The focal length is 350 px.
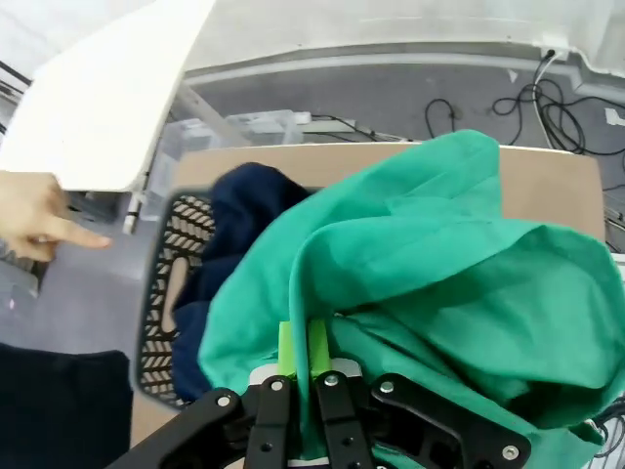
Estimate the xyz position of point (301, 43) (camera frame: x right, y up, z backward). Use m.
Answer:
(-0.048, 0.948, -1.551)

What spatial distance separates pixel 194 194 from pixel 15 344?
10.163 ft

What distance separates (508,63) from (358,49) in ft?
2.292

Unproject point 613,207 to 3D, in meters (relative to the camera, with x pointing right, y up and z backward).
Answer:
(1.131, 0.112, -0.967)

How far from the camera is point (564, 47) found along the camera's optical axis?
40.74 inches

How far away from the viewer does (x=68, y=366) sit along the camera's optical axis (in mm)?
536

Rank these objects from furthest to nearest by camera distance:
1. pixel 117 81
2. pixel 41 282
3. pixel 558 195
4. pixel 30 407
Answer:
1. pixel 41 282
2. pixel 117 81
3. pixel 30 407
4. pixel 558 195

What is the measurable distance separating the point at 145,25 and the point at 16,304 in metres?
2.773

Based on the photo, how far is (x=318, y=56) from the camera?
1.597 meters

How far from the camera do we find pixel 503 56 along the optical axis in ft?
4.092

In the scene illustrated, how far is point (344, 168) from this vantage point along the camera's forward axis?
431 millimetres

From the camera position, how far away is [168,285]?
356 millimetres

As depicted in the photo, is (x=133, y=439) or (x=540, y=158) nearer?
(x=540, y=158)

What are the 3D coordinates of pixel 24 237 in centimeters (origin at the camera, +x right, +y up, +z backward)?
(-29.6, 0.0, -28.0)

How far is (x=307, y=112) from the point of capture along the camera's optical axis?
5.048 ft

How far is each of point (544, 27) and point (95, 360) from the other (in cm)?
183.0

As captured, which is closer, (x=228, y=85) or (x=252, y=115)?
(x=252, y=115)

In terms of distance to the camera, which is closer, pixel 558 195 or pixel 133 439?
pixel 558 195

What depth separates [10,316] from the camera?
2.226 metres

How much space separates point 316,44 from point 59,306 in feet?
7.478

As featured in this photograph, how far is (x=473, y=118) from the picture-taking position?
4.173ft

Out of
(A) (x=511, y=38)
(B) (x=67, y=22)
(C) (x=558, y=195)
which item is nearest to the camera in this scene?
(C) (x=558, y=195)

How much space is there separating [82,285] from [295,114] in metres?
1.654
